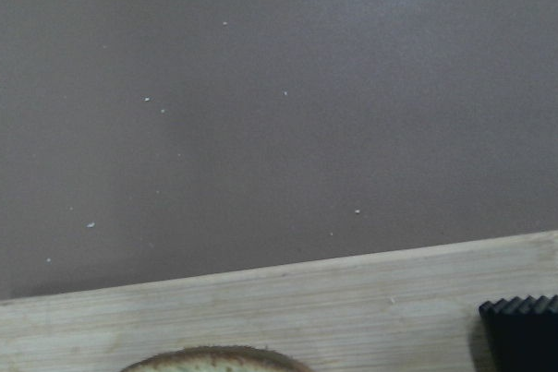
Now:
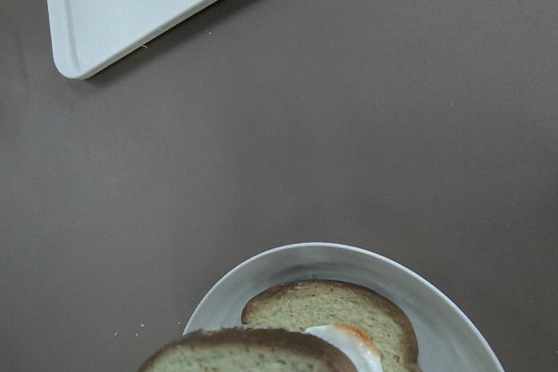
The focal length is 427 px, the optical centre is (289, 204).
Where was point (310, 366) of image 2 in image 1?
moved
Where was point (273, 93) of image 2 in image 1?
out of view
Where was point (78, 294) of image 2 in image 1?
out of view
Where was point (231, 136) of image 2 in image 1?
out of view
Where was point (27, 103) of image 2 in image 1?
out of view
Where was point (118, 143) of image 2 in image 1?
out of view
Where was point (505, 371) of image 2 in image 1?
out of view
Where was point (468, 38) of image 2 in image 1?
out of view
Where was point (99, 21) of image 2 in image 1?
out of view
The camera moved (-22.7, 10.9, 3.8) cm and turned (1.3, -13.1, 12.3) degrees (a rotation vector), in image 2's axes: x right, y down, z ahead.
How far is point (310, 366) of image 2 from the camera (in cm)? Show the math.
Match in image 1: it moved, so can't triangulate
Depth by eye ≈ 15.0 cm
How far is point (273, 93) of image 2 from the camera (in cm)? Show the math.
Match in image 1: out of view, so can't triangulate
Depth by eye ≈ 28.9 cm
